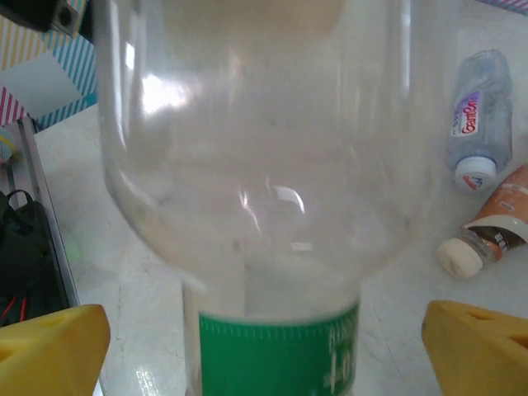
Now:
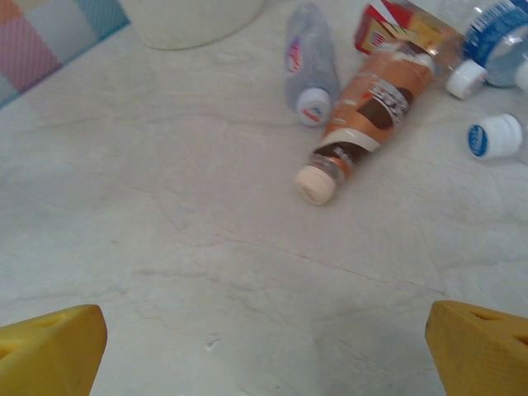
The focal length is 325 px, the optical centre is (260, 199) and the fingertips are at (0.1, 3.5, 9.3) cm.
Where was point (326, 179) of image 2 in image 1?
[476, 260]
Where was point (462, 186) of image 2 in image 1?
out of view
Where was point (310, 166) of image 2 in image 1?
[462, 241]
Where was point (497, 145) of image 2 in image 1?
out of view
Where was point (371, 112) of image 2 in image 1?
out of view
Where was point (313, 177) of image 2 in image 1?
[463, 254]
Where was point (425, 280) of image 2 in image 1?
out of view
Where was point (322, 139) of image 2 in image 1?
[479, 216]
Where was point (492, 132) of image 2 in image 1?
out of view
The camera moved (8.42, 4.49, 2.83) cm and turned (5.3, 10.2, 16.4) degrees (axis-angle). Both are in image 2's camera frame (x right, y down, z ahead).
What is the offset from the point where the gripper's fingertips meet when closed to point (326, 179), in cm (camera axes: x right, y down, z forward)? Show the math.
Same point in image 1: (476, 260)
Lens distortion: small
With the camera's turn undone = (476, 260) rotated by (-5.3, -10.2, -16.4) degrees = (415, 233)
Shift in x = 415 - 326 = 89 px
Pixels from centre = 415 - 260 = 155 px
Depth = (focal length * move right - pixels from centre * move ahead) / shift = (325 * 8.42 - 155 * 2.83) / 89 = (2736.5 - 438.65) / 89 = 2297.85 / 89 = 25.8 cm
Right of the camera = (x - centre x) * depth / focal length = (326 - 260) * 25.8 / 325 = 5.2 cm
Down from the camera = (y - centre y) * depth / focal length = (179 - 199) * 25.8 / 325 = -1.6 cm
From the fingertips = (right, down, depth) - fingertips = (5.2, -1.6, 25.8) - (0.1, 3.5, 9.3) = (5.1, -5.1, 16.5) cm
Would the fingertips close on that exact spot? no
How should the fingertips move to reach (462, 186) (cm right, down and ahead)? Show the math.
Same point in image 1: out of view, so can't triangulate
Estimated depth ≈ 25.6 cm
Right of the camera ≈ 16.1 cm
Down from the camera ≈ -1.0 cm
From the fingertips = (right, down, depth) - fingertips = (16.1, -1.0, 25.6) - (0.1, 3.5, 9.3) = (16.0, -4.5, 16.3) cm
Would the fingertips close on that exact spot? no
